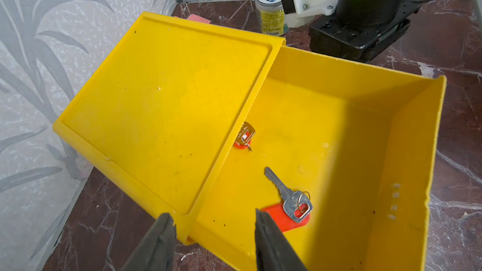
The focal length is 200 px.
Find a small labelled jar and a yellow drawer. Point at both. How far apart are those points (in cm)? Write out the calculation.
Small labelled jar: at (270, 8), depth ≈ 42.5 cm
Yellow drawer: at (409, 178), depth ≈ 14.5 cm
Gap across the image ≈ 25.2 cm
Depth gap = 42.5 − 14.5 = 28.0 cm
Total distance = √(gap across the image² + depth gap²) = √(25.2² + 28.0²) = 37.7 cm
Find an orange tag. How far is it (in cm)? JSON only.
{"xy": [240, 145], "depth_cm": 22.5}
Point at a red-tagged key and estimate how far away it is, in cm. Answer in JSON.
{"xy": [290, 207], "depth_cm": 18.9}
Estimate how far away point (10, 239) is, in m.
0.37
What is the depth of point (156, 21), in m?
0.27
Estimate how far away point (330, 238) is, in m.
0.18
